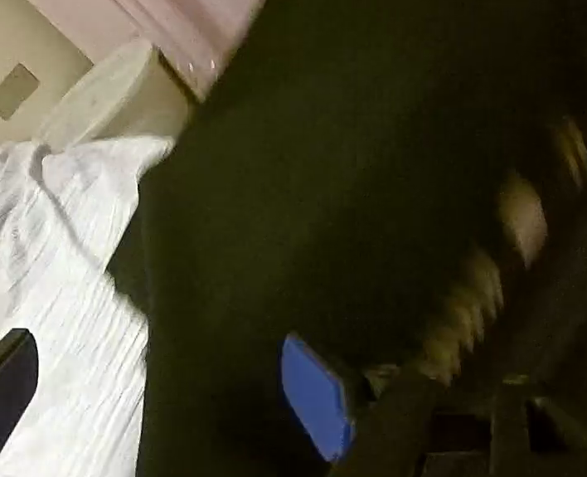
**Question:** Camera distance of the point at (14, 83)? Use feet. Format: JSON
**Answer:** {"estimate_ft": 5.7}

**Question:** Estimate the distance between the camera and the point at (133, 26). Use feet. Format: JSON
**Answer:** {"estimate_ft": 5.5}

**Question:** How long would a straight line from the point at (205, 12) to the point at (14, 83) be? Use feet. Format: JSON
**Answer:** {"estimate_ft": 2.2}

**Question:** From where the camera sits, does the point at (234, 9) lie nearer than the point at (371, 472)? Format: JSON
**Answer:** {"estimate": false}

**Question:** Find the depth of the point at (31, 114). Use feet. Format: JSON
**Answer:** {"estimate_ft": 5.8}

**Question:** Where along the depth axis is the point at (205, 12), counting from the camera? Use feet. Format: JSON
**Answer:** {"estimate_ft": 5.0}

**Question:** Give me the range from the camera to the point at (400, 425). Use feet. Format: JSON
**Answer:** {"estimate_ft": 0.3}

